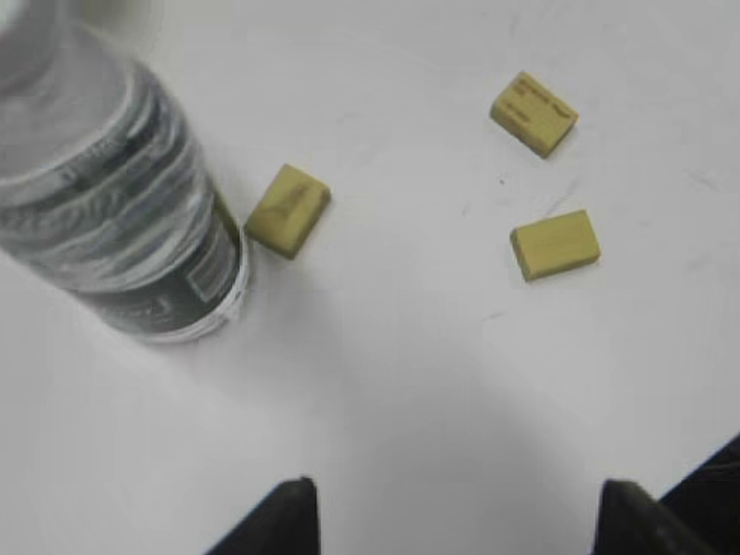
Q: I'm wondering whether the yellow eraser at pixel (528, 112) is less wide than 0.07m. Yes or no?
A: yes
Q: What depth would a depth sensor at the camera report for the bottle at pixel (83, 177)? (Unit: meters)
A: 0.164
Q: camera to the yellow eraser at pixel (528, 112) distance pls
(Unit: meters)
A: 0.305
